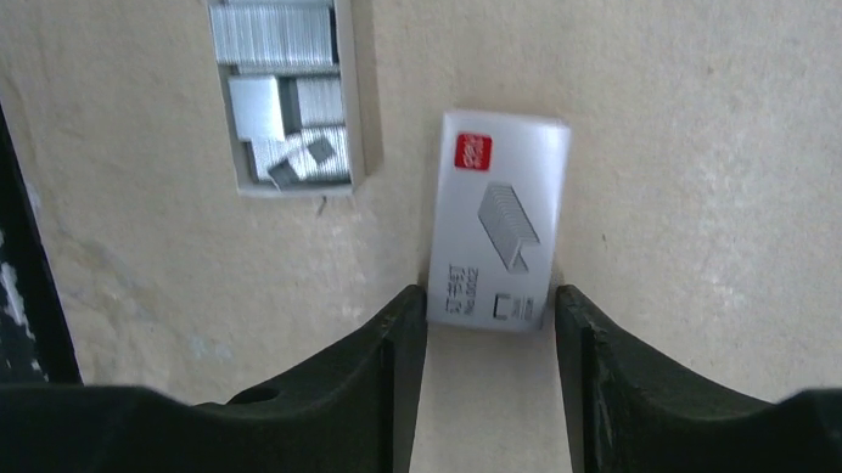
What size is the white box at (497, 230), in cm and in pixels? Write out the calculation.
Actual size ≈ 5.4 cm
Opposite edges: (488, 329), (508, 115)
Size in the image = √((508 - 488)² + (329 - 115)²) = 215 px
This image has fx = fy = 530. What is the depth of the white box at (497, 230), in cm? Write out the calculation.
Distance from the camera = focal length · actual size / size in the image = 530 · 5.4 / 215 = 13.3 cm
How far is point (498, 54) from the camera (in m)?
0.132
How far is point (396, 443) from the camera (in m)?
0.101
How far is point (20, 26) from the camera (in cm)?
13.2
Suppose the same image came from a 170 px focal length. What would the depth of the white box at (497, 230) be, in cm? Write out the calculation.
Distance from the camera = focal length · actual size / size in the image = 170 · 5.4 / 215 = 4.3 cm
